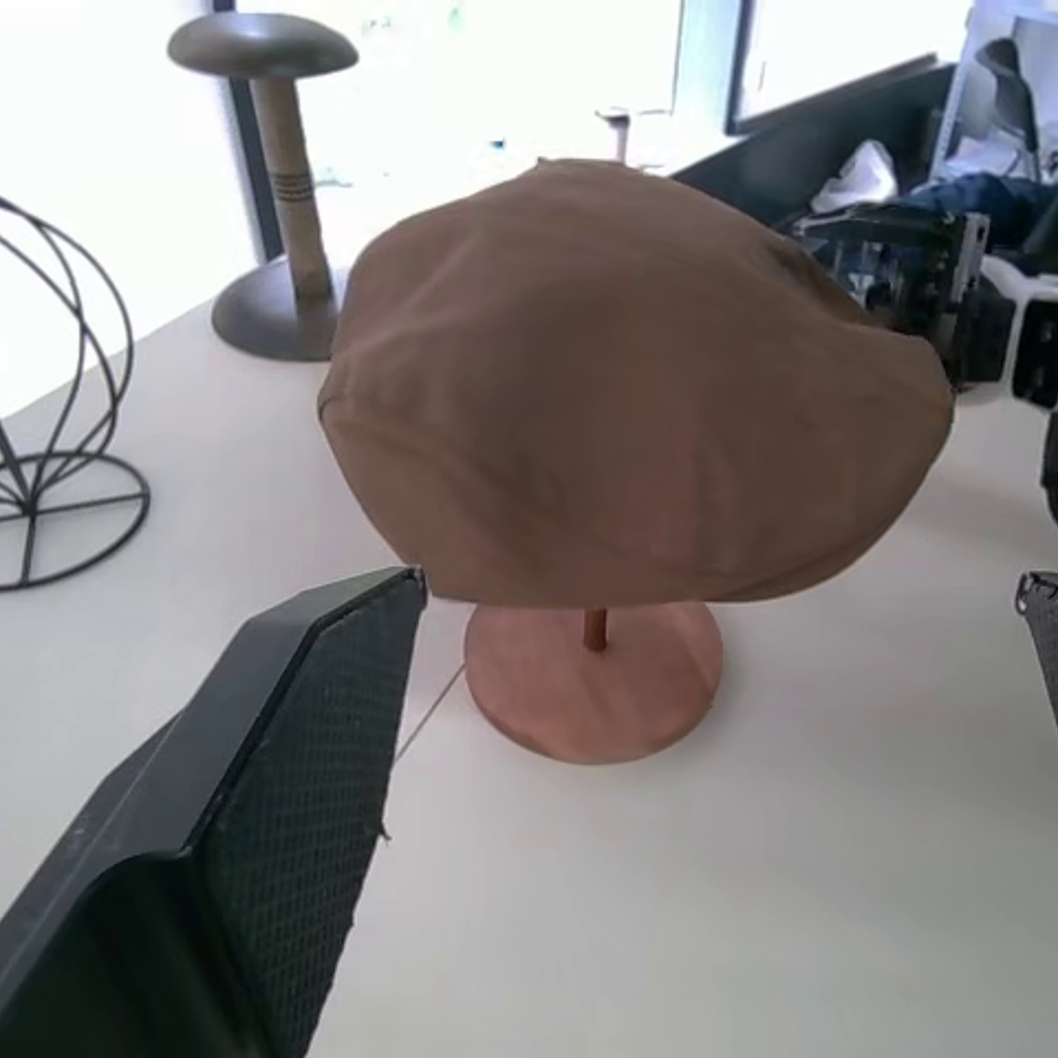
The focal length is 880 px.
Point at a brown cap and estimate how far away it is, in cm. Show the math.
Location: (602, 395)
Endpoints: (325, 384), (946, 384)
Span in the image = 946 − 325 = 621 px
Physical span ≈ 20.9 cm
Depth = focal length × physical span / span in the image = 880 × 20.9 / 621 = 29.6 cm
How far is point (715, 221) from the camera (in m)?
0.310
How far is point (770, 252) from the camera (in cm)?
30.7
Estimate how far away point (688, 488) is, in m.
0.269
